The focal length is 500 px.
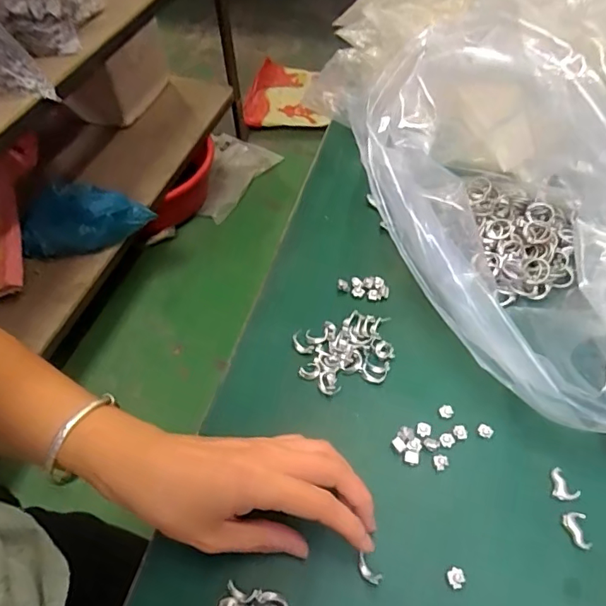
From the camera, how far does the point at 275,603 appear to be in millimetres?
272

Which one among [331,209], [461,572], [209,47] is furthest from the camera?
[209,47]

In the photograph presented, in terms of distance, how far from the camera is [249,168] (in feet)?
5.054

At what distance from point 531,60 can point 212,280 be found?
116.3 centimetres

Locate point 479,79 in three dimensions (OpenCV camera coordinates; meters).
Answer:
(0.101, -0.128, 0.284)

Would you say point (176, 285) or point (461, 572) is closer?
point (461, 572)

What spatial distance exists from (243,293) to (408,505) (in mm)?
1077

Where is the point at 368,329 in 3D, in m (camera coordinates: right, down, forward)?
(0.050, 0.021, 0.381)

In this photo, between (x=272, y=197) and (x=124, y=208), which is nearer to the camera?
(x=124, y=208)

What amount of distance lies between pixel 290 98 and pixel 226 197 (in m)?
0.559

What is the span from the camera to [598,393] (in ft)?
0.796

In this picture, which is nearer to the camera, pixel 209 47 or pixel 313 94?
pixel 313 94

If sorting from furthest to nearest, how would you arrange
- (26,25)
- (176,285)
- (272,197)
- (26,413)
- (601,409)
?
(272,197)
(176,285)
(26,25)
(26,413)
(601,409)

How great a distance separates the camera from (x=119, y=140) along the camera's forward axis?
56.60 inches

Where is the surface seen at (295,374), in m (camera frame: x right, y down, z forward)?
(-0.005, 0.052, 0.362)

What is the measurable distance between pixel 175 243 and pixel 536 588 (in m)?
1.280

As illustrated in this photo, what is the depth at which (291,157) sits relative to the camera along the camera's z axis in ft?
5.457

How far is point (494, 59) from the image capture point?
271 millimetres

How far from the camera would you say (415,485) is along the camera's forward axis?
1.035 ft

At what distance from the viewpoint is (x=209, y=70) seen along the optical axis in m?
1.912

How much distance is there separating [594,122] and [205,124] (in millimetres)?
1376

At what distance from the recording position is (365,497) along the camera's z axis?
0.287 metres

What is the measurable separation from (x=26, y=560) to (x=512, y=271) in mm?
434
